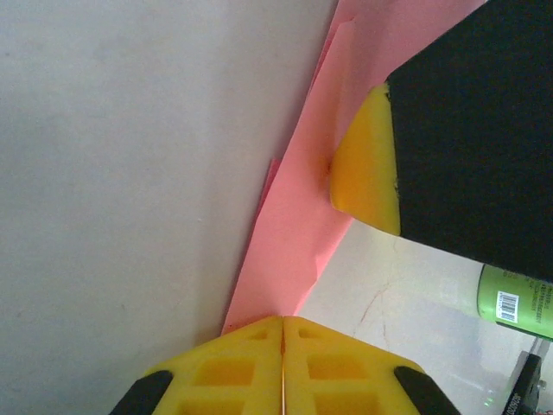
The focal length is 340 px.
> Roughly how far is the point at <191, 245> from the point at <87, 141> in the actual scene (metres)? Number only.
0.031
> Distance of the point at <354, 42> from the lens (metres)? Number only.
0.110
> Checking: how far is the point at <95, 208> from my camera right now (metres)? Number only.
0.064
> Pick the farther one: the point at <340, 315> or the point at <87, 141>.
point at <340, 315>
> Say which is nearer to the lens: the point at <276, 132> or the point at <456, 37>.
point at <456, 37>
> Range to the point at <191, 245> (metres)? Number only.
0.078
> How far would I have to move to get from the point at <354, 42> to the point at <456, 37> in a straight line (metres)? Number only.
0.049
